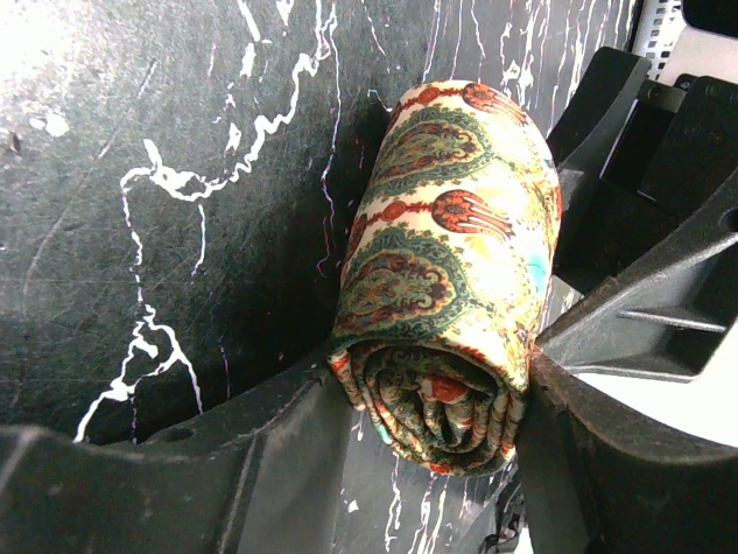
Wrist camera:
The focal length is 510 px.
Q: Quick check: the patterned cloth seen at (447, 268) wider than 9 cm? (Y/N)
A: N
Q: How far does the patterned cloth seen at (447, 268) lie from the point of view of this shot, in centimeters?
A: The camera is 10.3 cm from the patterned cloth seen at (447, 268).
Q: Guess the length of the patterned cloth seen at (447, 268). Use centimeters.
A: Estimated 10.4 cm.
